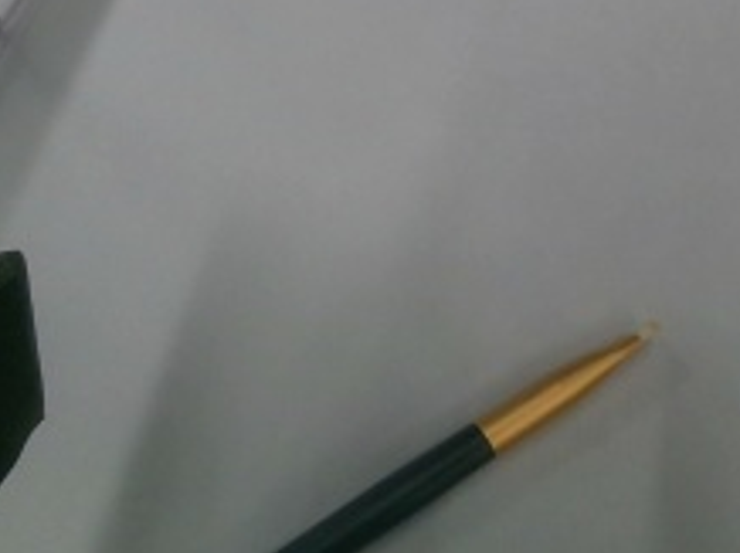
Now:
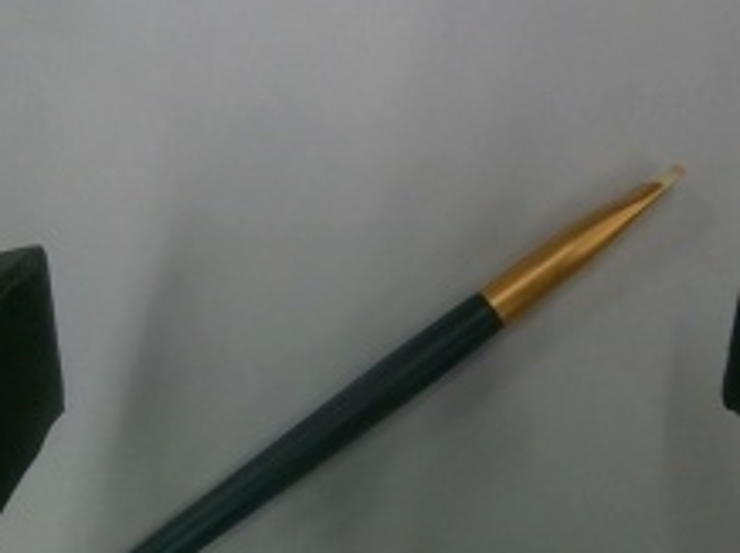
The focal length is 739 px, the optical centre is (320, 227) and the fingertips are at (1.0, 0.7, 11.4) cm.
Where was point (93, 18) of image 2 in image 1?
[146, 150]
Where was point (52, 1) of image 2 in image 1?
[113, 133]
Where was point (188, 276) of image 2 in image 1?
[195, 380]
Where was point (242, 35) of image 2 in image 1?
[273, 173]
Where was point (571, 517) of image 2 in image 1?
out of view
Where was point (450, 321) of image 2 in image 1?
[447, 447]
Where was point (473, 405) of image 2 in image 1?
[467, 532]
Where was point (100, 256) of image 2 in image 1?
[122, 355]
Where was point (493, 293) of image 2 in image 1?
[487, 424]
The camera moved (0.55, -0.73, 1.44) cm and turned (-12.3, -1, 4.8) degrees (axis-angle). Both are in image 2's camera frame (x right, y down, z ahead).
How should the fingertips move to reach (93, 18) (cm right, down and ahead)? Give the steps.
In image 1: (146, 150)
Lens distortion: small
With the camera's turn undone = (146, 150) rotated by (12.3, 1, -4.8) degrees = (139, 0)
Shift in x = 139 - 93 = 46 px
Pixels from centre = 139 - 320 = -181 px
Depth = (focal length × move right - pixels from centre × move ahead) / shift = (739 × 0.55 - (-181) × 1.44) / 46 = (406.45 - (-260.64)) / 46 = 667.09 / 46 = 14.5 cm
Right of the camera = (x - centre x) × depth / focal length = (93 - 320) × 14.5 / 739 = -4.5 cm
Down from the camera = (y - centre y) × depth / focal length = (18 - 227) × 14.5 / 739 = -4.1 cm
From the fingertips = (right, down, depth) - fingertips = (-4.5, -4.1, 14.5) - (1.0, 0.7, 11.4) = (-5.5, -4.8, 3.1) cm
Between the fingers? no
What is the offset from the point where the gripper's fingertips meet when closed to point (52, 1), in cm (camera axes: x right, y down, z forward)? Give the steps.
In image 1: (113, 133)
Lens distortion: small
With the camera's turn undone = (113, 133) rotated by (12.3, 1, -4.8) degrees = (103, -16)
Shift in x = 103 - 52 = 51 px
Pixels from centre = 103 - 320 = -217 px
Depth = (focal length × move right - pixels from centre × move ahead) / shift = (739 × 0.55 - (-217) × 1.44) / 51 = (406.45 - (-312.48)) / 51 = 718.93 / 51 = 14.1 cm
Right of the camera = (x - centre x) × depth / focal length = (52 - 320) × 14.1 / 739 = -5.1 cm
Down from the camera = (y - centre y) × depth / focal length = (1 - 227) × 14.1 / 739 = -4.3 cm
From the fingertips = (right, down, depth) - fingertips = (-5.1, -4.3, 14.1) - (1.0, 0.7, 11.4) = (-6.1, -5.0, 2.7) cm
Between the fingers? no
